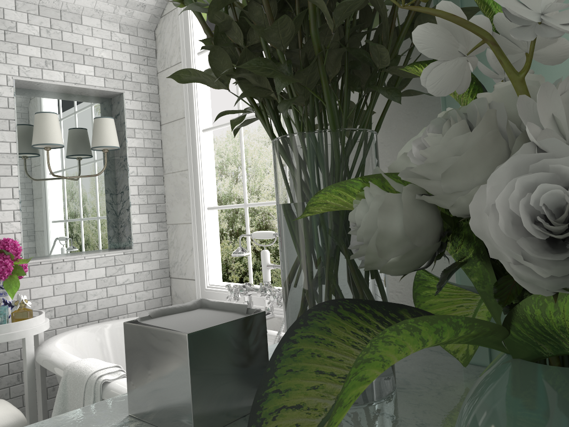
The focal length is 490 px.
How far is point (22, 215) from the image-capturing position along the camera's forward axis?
10.1 feet

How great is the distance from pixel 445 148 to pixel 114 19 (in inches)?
139

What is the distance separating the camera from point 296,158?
0.56m

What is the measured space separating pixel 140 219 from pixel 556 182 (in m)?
3.38

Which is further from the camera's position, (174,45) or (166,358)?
(174,45)

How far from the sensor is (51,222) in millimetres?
3208

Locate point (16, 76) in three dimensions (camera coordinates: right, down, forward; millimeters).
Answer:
(-1608, -699, 2959)

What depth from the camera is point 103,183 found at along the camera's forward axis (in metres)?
3.47

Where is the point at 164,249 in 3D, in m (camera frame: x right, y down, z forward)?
(-0.87, 0.41, 3.57)

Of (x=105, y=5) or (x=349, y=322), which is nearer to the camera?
(x=349, y=322)

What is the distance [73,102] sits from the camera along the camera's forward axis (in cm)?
336

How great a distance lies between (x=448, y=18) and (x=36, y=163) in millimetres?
3326

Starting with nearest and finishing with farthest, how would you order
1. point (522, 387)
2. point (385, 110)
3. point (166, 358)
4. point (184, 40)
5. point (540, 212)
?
point (540, 212), point (522, 387), point (166, 358), point (385, 110), point (184, 40)

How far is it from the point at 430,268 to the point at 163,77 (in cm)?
317

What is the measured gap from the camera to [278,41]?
1.65 feet

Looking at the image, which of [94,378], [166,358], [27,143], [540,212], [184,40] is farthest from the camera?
[184,40]

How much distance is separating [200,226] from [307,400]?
3000 mm

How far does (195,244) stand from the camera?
3326mm

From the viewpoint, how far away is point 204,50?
128 inches

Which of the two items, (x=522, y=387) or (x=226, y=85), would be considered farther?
(x=226, y=85)

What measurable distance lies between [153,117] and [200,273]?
3.92 ft

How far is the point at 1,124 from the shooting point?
9.43ft

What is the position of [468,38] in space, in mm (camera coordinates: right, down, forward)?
(123, -103, 328)
